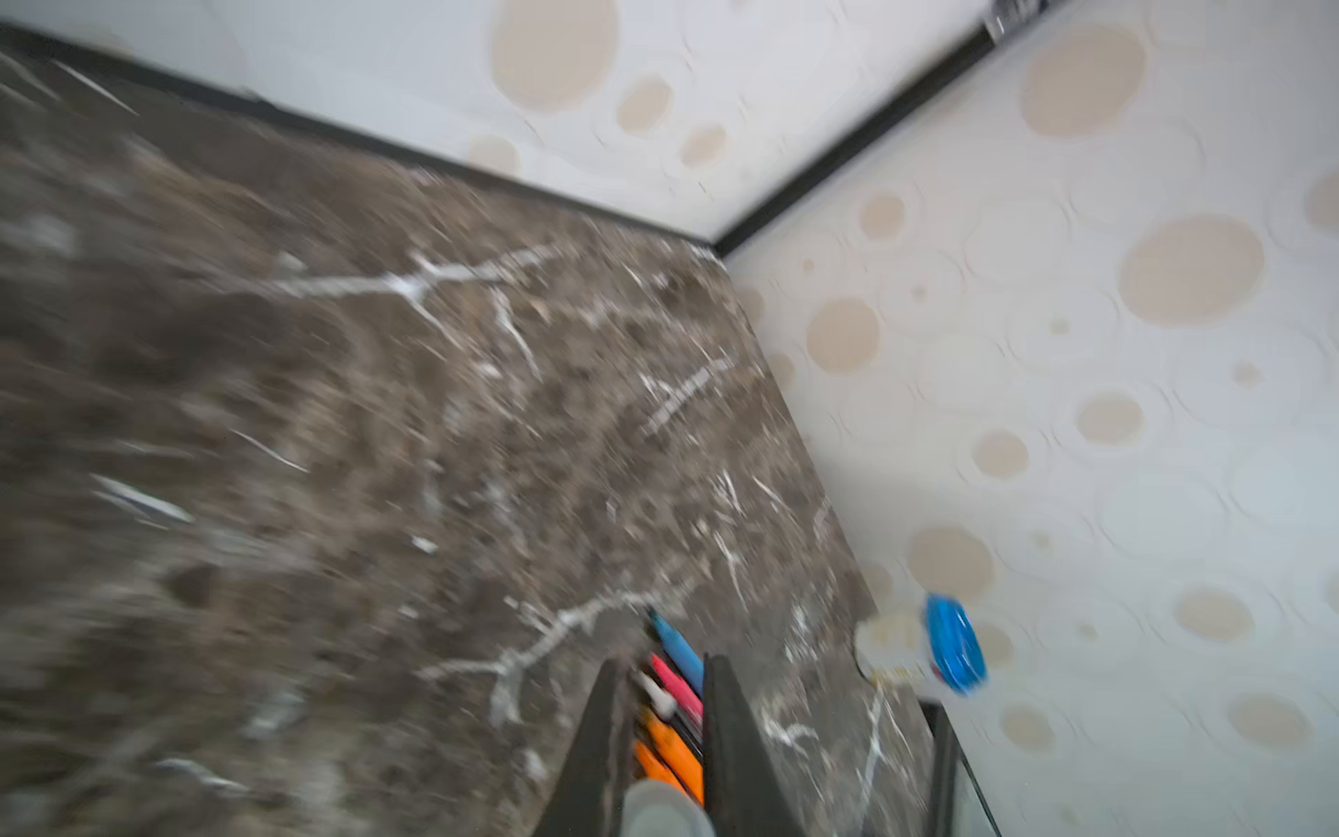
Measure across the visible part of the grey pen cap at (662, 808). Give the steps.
True size ≈ 1.1 cm
Edges: (623, 808), (701, 808)
Size in pixels = 701 - 623 = 78 px
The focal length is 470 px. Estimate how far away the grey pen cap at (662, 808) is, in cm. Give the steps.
Depth = focal length × true size / size in pixels = 470 × 1.1 / 78 = 6.6 cm
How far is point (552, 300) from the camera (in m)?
0.39
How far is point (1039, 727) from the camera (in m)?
0.63
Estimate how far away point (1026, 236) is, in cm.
56.3
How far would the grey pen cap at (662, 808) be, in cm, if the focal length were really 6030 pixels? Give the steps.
Depth = focal length × true size / size in pixels = 6030 × 1.1 / 78 = 85.0 cm
